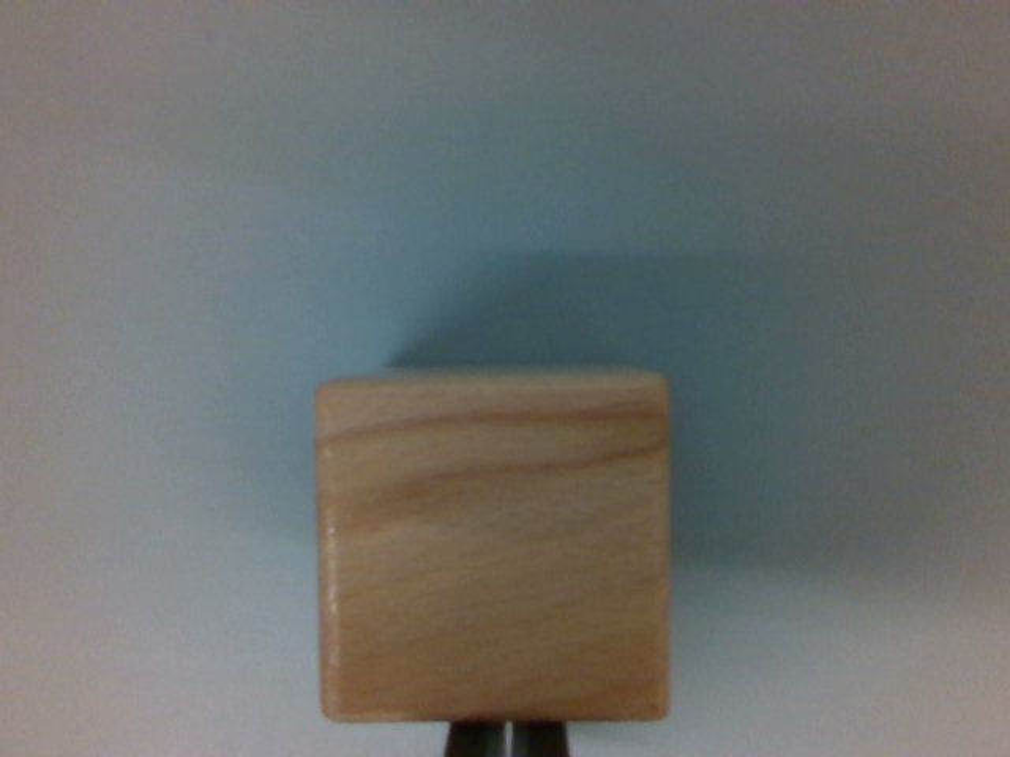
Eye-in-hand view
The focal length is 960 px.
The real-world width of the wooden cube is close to 4.3 cm.
